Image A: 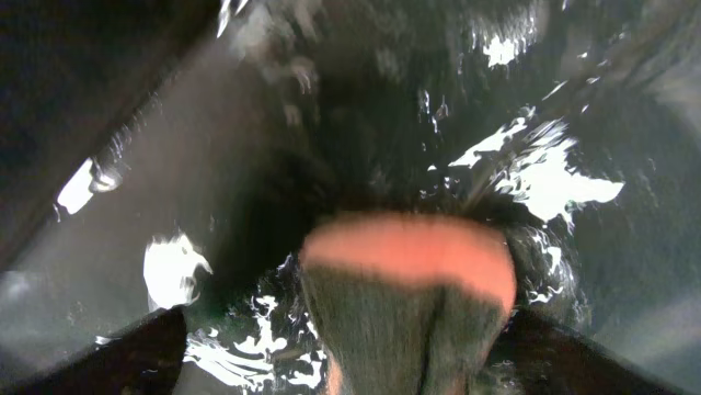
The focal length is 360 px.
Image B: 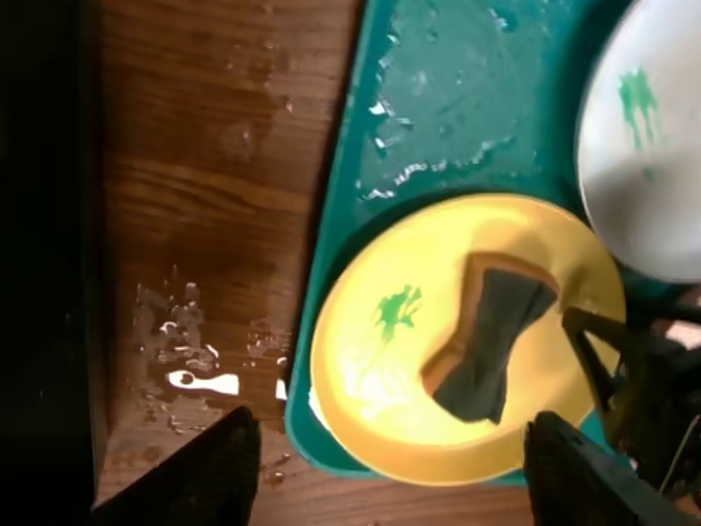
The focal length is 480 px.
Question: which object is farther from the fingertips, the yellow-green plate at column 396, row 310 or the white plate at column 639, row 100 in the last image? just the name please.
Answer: The white plate.

